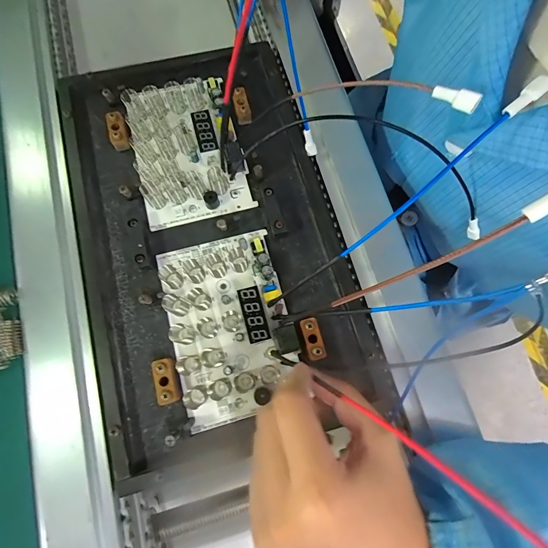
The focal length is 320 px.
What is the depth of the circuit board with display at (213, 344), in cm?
23.8
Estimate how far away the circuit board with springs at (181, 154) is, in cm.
27.3
